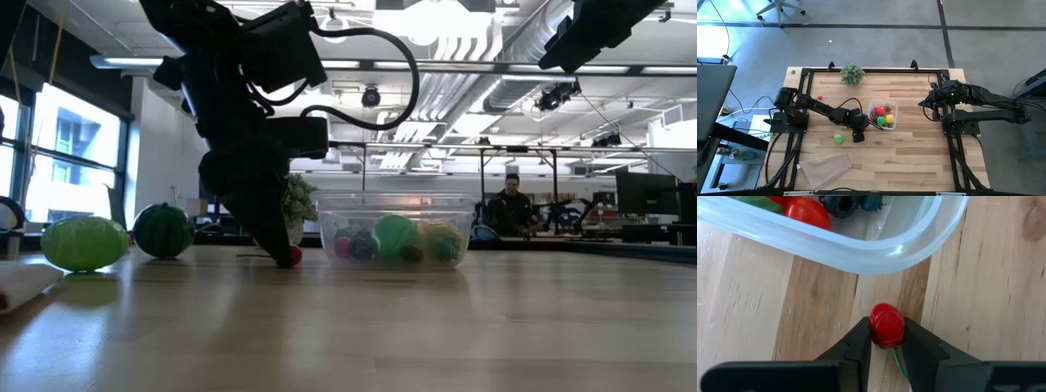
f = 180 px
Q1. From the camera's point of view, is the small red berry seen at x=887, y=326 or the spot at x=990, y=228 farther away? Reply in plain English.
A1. Between the spot at x=990, y=228 and the small red berry seen at x=887, y=326, the more distant from the lens is the spot at x=990, y=228.

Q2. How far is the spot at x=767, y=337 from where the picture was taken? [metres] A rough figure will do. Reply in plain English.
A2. From the viewpoint of this photo, the spot at x=767, y=337 is 0.11 meters away.

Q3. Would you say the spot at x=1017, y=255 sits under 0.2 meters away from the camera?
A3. Yep.

